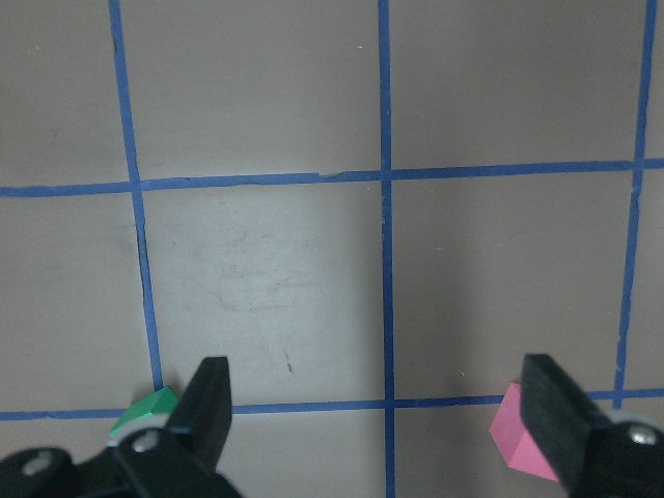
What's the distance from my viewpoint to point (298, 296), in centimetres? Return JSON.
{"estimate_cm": 47.9}

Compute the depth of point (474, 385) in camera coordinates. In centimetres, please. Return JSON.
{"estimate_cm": 49.9}

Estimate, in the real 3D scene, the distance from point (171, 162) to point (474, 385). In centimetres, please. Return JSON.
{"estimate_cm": 37.2}

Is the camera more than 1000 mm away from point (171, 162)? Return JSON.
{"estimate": false}

